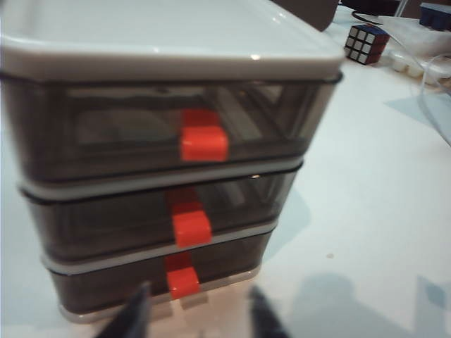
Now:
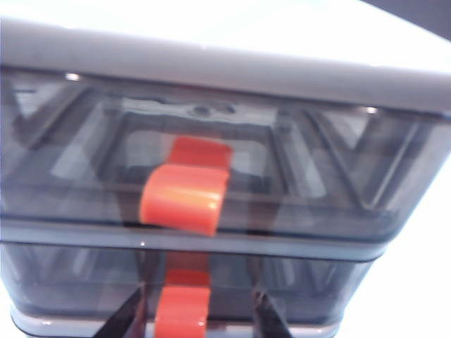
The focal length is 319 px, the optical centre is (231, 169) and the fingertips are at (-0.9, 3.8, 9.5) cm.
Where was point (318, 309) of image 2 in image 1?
[265, 212]
